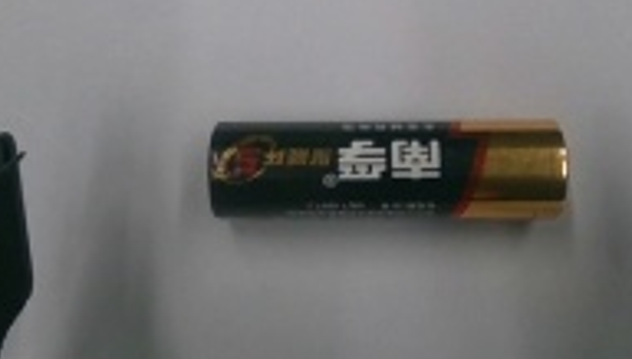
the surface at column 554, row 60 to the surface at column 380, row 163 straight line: 1.5 inches
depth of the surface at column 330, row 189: 3.9 inches
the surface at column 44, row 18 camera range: 4.7 inches
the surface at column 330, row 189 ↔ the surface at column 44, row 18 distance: 2.4 inches
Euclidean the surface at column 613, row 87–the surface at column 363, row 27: 1.6 inches
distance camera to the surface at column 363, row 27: 4.6 inches
